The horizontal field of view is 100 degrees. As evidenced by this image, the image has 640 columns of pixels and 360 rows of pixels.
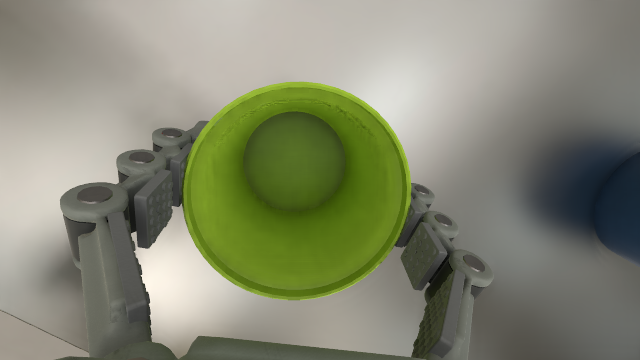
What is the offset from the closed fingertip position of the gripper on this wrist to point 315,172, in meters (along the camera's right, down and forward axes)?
(0.007, 0.001, 0.055)

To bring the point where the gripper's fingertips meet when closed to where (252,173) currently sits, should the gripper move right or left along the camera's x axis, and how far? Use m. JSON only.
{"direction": "left", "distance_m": 0.039}

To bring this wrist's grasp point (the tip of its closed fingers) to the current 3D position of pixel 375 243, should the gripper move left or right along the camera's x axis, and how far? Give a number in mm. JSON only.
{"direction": "right", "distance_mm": 38}

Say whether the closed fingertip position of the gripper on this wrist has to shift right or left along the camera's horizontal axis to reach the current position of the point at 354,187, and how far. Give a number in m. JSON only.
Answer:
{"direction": "right", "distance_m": 0.033}

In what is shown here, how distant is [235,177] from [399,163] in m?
0.104

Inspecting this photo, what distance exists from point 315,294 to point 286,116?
11.9cm

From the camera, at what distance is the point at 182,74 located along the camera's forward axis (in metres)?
0.180

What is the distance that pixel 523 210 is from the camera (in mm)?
238

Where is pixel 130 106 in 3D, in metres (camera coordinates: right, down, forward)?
(-0.126, -0.049, 0.181)

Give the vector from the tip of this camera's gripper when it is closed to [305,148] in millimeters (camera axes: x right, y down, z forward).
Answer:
(-1, -16, 49)

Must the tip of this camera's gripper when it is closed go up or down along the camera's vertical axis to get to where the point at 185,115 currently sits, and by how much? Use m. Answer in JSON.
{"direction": "up", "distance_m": 0.038}

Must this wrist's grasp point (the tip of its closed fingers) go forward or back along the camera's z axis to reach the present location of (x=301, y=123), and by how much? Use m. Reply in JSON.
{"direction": "forward", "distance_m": 0.045}

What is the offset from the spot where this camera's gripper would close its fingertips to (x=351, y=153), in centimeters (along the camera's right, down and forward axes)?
(3.2, -1.1, 3.6)

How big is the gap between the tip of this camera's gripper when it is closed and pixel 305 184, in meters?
0.057

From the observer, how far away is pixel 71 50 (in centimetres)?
16.9

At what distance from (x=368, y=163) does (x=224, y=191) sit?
8.3 cm

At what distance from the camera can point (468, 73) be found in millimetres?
202

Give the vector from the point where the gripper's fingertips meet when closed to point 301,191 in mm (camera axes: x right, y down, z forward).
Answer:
(-4, 15, 57)

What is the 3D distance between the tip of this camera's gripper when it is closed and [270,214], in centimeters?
6.0

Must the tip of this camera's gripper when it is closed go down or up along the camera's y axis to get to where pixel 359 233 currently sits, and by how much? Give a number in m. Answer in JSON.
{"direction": "down", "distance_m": 0.036}
